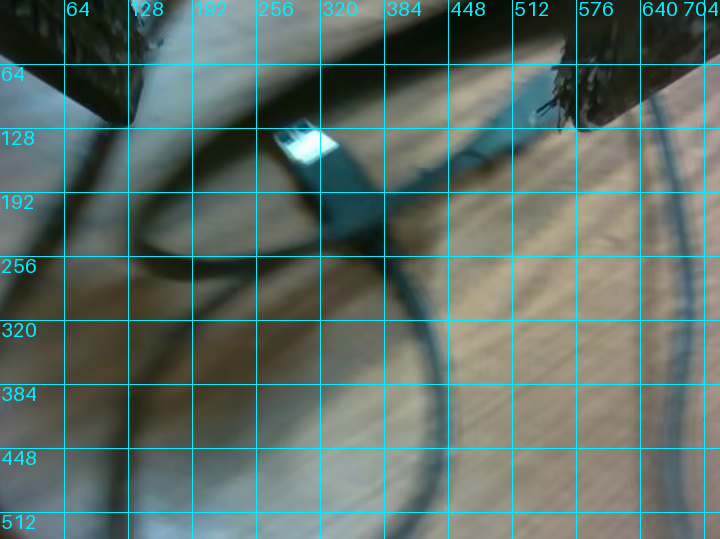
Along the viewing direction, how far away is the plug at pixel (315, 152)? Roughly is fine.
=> roughly 6 inches
